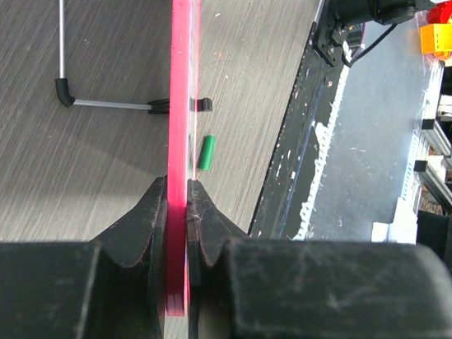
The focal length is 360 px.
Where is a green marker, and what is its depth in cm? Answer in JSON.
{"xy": [208, 141], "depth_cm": 42.5}
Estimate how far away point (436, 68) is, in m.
0.949
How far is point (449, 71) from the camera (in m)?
2.856
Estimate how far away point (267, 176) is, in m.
0.505
